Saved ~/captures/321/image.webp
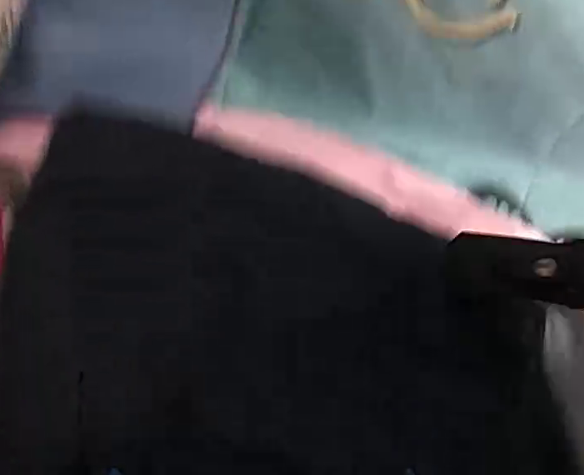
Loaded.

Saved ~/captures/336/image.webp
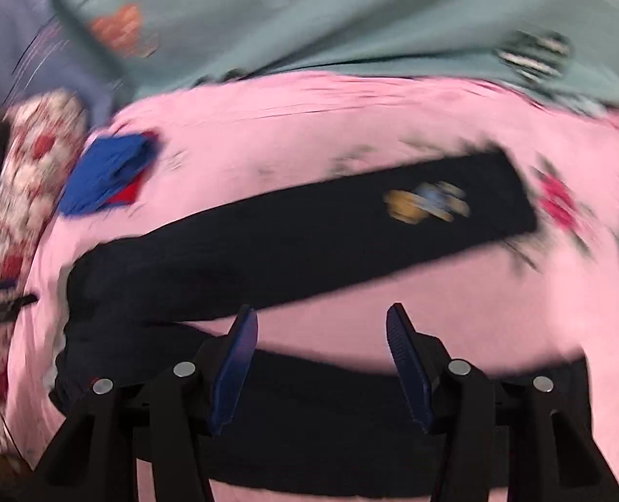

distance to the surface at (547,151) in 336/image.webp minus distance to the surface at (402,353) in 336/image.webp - 21 centimeters
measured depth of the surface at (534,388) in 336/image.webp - 6 centimeters
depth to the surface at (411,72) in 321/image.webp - 33 centimeters
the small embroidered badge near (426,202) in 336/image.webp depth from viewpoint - 30 centimeters
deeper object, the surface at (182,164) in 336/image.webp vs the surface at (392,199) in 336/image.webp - The surface at (182,164) in 336/image.webp
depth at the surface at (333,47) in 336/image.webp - 38 centimeters
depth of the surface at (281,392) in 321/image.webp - 13 centimeters
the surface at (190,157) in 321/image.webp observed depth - 17 centimeters
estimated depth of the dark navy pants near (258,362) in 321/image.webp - 13 centimeters
